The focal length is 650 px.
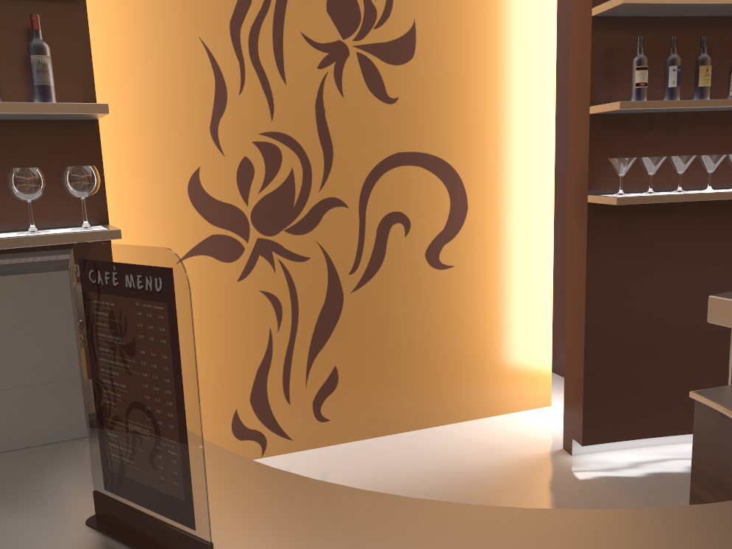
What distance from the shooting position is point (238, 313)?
3477 mm

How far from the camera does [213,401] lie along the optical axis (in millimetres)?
3502

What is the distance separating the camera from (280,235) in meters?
3.49

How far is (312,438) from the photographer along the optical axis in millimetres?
3726

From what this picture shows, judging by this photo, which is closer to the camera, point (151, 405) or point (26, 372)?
point (151, 405)

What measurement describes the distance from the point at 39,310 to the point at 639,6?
9.10 feet

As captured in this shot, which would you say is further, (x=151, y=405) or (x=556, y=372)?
(x=556, y=372)

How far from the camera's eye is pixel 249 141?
336 centimetres

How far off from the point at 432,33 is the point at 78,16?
1.94 m

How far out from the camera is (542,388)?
4.21 metres

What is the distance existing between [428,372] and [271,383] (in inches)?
37.4

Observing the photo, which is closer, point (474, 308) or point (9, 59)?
point (9, 59)

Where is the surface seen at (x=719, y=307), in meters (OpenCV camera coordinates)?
(1.23, 0.11, 2.28)

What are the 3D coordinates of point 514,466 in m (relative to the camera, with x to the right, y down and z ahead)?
(0.78, 1.01, 3.44)

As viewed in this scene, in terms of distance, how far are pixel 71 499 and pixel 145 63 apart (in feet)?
8.51

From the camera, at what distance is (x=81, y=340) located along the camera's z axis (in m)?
0.92

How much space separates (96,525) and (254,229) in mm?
2574

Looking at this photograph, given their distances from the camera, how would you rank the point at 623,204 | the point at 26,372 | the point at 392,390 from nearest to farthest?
1. the point at 26,372
2. the point at 623,204
3. the point at 392,390

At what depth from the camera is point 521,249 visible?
13.1 ft

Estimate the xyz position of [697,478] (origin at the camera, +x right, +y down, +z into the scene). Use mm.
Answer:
(1107, 682, 2179)

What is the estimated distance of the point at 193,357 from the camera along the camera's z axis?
781mm

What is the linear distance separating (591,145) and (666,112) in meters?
0.42

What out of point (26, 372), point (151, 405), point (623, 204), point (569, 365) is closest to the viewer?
point (151, 405)
